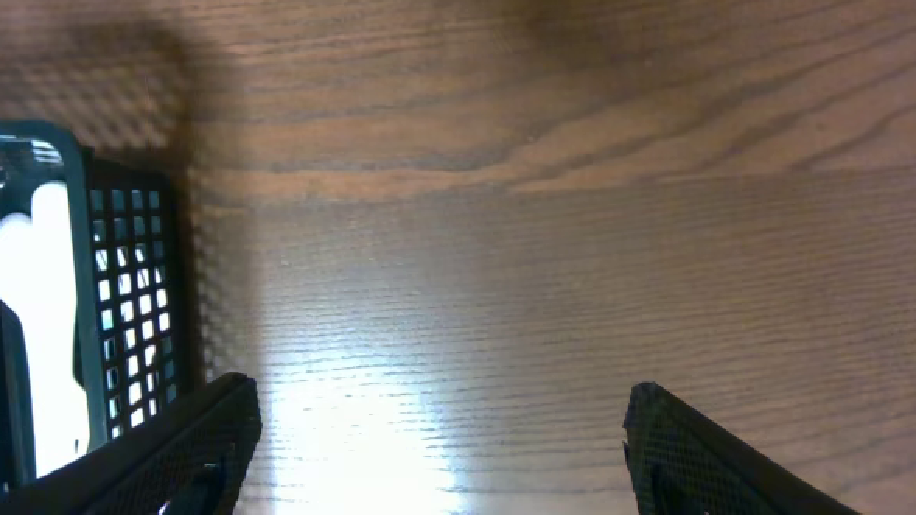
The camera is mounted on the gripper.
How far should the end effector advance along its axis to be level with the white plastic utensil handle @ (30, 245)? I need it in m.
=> 0.163
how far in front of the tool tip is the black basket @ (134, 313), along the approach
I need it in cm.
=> 11.3
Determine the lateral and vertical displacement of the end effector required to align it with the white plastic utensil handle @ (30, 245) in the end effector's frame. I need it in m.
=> left 0.215, down 0.044
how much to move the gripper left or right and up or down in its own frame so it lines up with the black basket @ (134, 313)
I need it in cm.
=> left 13.5, down 5.3
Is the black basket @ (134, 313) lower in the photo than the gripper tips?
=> no
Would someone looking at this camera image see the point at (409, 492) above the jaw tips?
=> no
